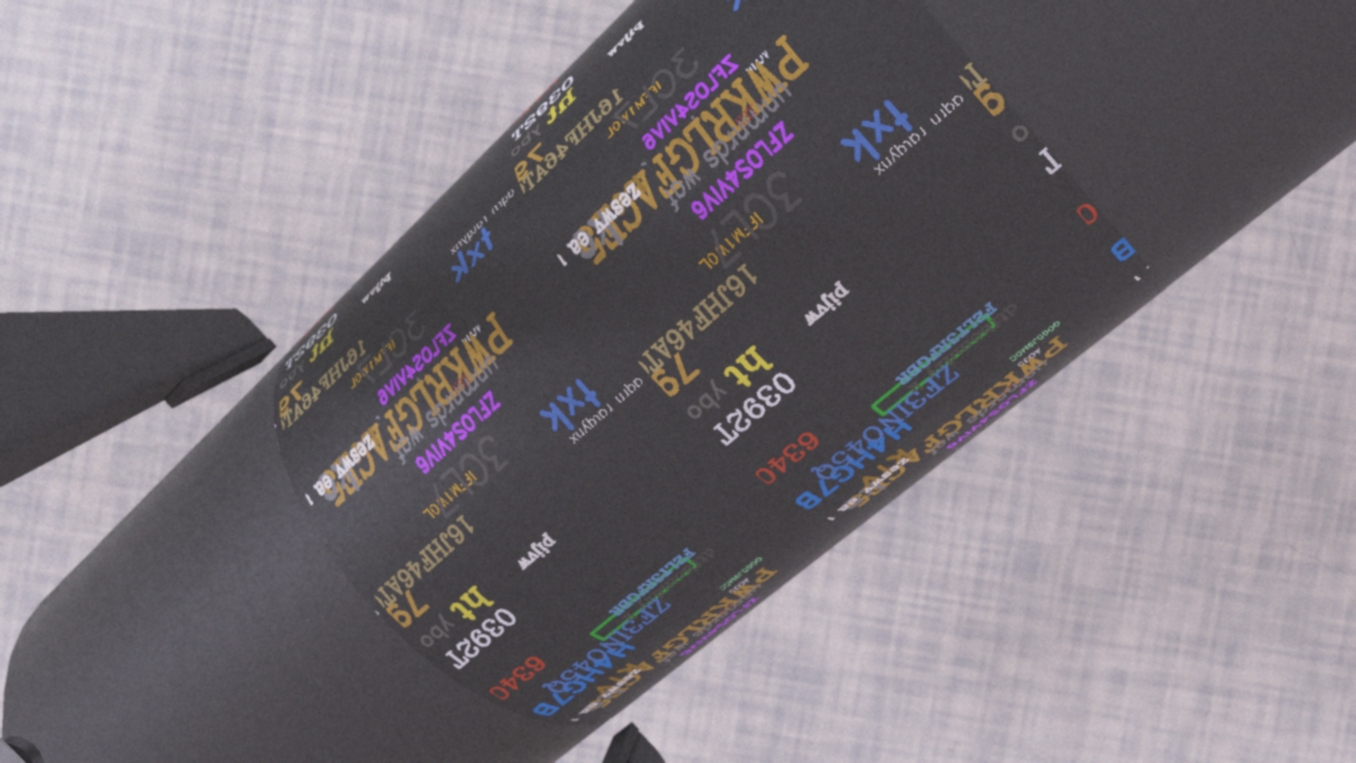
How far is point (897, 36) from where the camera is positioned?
6.28 inches

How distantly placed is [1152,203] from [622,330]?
0.07m

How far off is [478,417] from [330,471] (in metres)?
0.03

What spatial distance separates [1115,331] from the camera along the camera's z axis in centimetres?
40.8

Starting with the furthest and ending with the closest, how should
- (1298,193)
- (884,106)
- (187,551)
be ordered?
1. (1298,193)
2. (187,551)
3. (884,106)

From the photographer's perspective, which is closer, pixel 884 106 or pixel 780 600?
pixel 884 106

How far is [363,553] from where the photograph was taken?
0.19 metres

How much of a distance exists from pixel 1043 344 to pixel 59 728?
0.17 m

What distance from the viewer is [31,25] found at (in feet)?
1.33

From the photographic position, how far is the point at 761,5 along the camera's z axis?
0.17 m

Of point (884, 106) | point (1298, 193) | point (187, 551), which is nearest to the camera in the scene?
point (884, 106)

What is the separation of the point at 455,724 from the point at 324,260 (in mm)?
238

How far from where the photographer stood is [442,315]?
0.19 m

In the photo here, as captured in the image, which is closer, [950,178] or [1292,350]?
[950,178]

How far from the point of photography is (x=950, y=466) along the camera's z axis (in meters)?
0.41

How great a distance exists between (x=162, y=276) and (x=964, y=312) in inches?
12.26

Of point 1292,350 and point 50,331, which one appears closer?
point 50,331

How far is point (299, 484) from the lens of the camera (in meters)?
0.20

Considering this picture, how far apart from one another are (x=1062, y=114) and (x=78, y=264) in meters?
0.34

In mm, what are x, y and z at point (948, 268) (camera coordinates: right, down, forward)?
(35, -15, 166)

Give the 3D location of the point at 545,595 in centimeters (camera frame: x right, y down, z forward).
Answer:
(-1.9, 3.2, 18.9)

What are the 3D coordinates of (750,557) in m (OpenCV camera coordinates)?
(0.011, 0.026, 0.193)

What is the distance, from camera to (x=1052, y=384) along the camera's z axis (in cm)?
40.9
